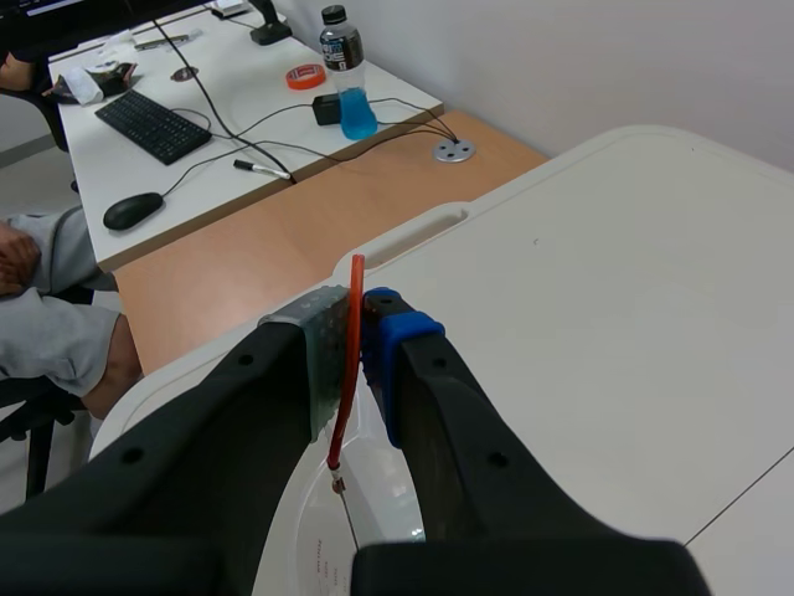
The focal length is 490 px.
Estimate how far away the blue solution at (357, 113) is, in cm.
86.5
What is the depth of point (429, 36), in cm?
92.6
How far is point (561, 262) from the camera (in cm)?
36.1
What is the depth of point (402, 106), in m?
0.981
